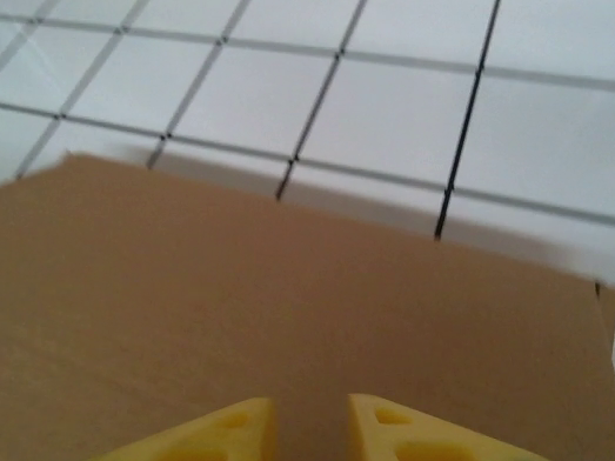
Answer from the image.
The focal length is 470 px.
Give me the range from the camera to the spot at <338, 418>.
5.0 inches.
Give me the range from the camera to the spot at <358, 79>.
13.1 inches.
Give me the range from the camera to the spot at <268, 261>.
7.5 inches.
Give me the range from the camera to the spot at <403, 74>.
12.9 inches.
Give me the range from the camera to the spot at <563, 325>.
6.6 inches.
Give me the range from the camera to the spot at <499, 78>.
12.3 inches.
